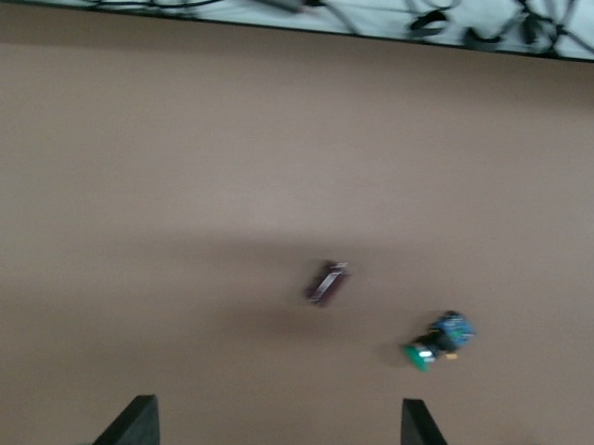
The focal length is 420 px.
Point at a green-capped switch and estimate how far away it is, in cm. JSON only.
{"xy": [437, 338], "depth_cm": 49.6}
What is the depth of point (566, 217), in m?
0.507
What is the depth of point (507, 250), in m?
0.507
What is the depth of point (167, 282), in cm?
48.8
